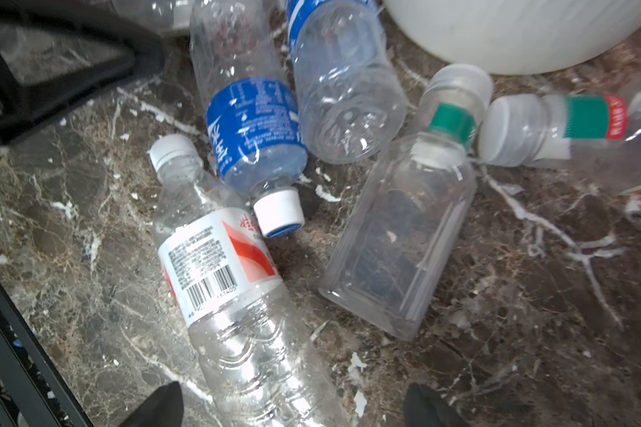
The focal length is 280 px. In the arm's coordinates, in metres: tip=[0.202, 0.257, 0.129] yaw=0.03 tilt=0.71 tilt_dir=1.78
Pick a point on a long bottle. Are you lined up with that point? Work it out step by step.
Long bottle: at (223, 263)
Spot straight below the gripper: (305, 365)
Error right in the picture ≈ -0.043 m
Error up in the picture ≈ 0.051 m
Picture right, in the arm's axes = (cos(yaw), sin(yaw)) = (cos(0.03), sin(0.03)) = (1.000, 0.030)
Picture up, in the arm's axes = (-sin(yaw), cos(yaw)) = (-0.030, 1.000)
Move = error right × picture right + error up × picture up = -0.043 × (1.000, 0.030) + 0.051 × (-0.030, 1.000) = (-0.045, 0.050) m
New position = tip + move = (0.202, 0.257) + (-0.045, 0.050) = (0.157, 0.307) m
Length of the move = √((-0.045)² + 0.050²) = 0.067 m
Lined up (within 0.02 m)? 0.067 ≥ 0.02, so no
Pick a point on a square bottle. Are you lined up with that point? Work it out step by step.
Square bottle: at (401, 241)
Spot straight below the gripper: (305, 365)
Error right in the picture ≈ 0.055 m
Error up in the picture ≈ 0.061 m
Picture right, in the arm's axes = (cos(yaw), sin(yaw)) = (cos(0.03), sin(0.03)) = (1.000, 0.030)
Picture up, in the arm's axes = (-sin(yaw), cos(yaw)) = (-0.030, 1.000)
Move = error right × picture right + error up × picture up = 0.055 × (1.000, 0.030) + 0.061 × (-0.030, 1.000) = (0.053, 0.063) m
New position = tip + move = (0.202, 0.257) + (0.053, 0.063) = (0.255, 0.320) m
Length of the move = √(0.053² + 0.063²) = 0.082 m
Lined up (within 0.02 m)? 0.082 ≥ 0.02, so no
